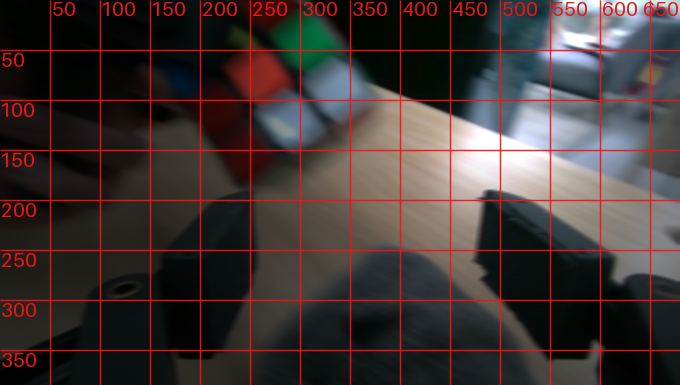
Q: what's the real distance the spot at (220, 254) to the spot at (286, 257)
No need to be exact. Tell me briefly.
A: Straight line: 19 centimeters.
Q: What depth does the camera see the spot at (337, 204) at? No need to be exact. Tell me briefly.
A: About 33 centimeters from the camera.
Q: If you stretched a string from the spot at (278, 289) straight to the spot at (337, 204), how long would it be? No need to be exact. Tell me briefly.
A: Estimated: 11 centimeters.
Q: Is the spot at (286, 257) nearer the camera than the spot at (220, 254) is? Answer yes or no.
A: No.
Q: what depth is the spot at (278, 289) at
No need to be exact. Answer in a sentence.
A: The spot at (278, 289) sits about 24 centimeters away.
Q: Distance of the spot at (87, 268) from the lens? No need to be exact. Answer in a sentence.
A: Its depth is about 24 centimeters.
